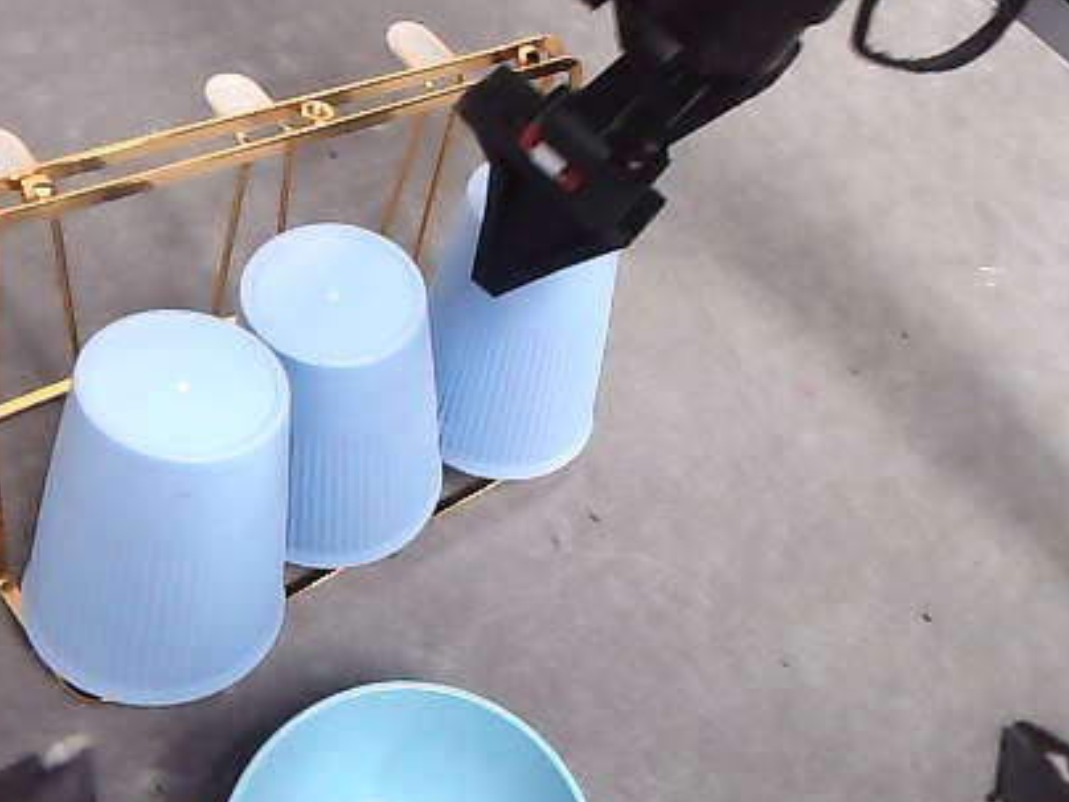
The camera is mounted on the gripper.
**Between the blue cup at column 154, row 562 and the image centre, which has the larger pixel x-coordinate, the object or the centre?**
the centre

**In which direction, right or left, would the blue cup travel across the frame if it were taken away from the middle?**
left

